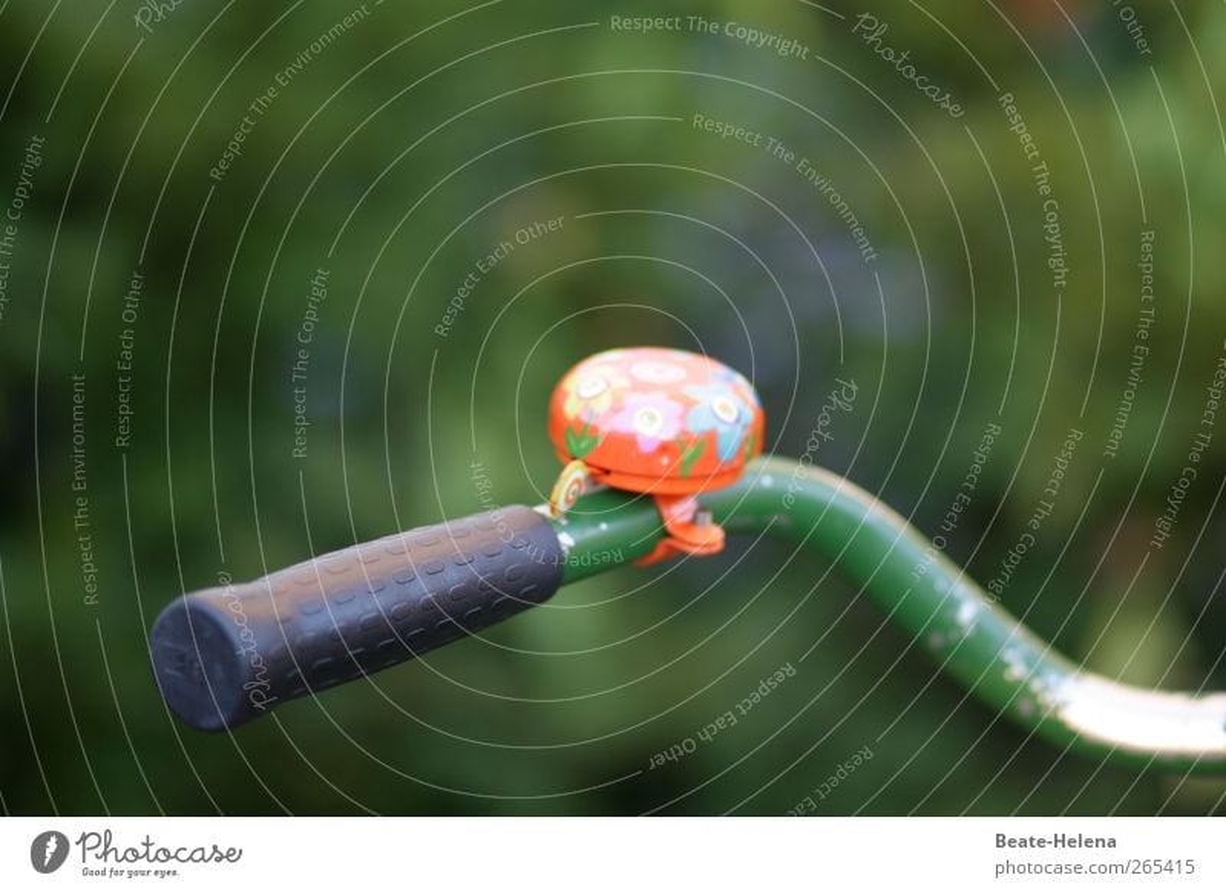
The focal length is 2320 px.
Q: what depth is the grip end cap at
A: 548 millimeters
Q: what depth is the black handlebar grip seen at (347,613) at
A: 555 millimeters
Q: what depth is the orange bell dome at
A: 644 millimeters
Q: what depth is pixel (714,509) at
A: 677 millimeters
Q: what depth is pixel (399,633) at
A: 566 millimeters
